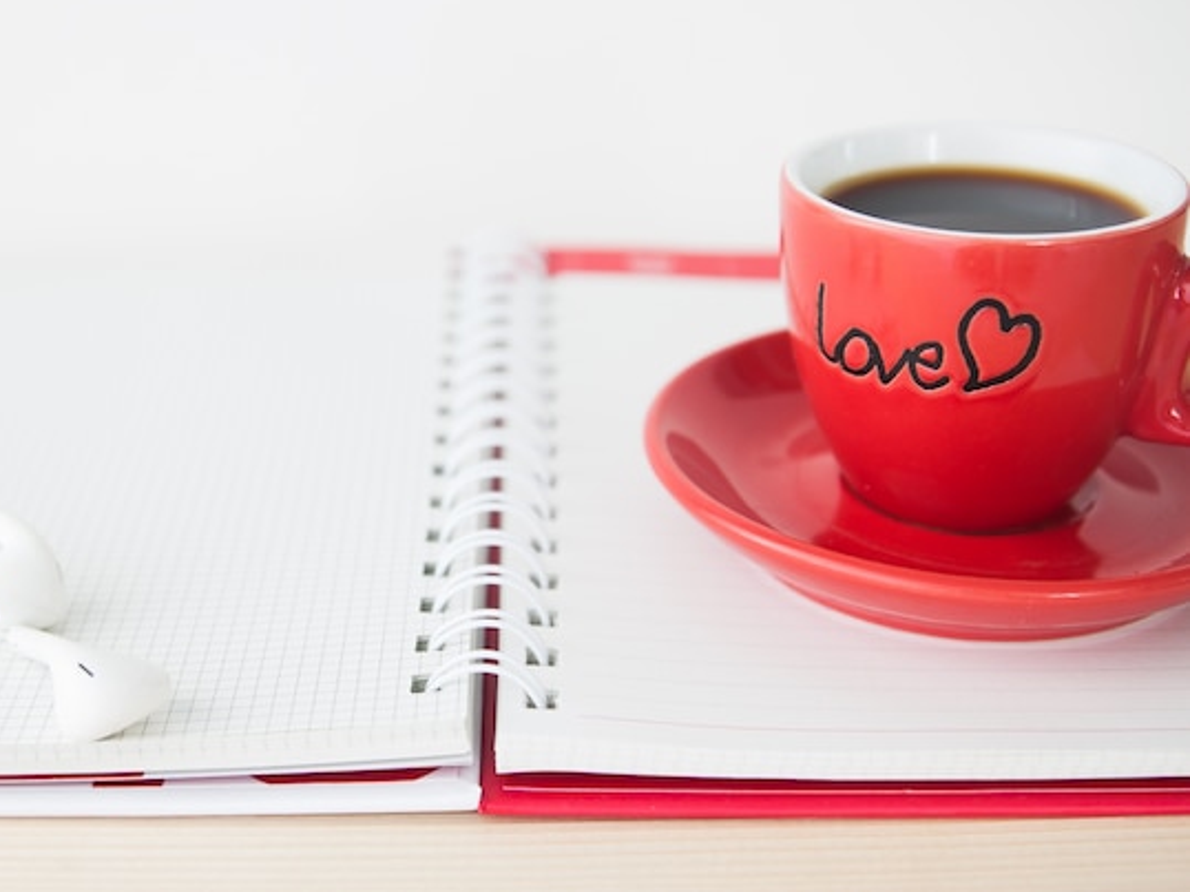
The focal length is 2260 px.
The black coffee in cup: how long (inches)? 2 inches
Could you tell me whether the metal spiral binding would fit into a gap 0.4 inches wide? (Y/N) N
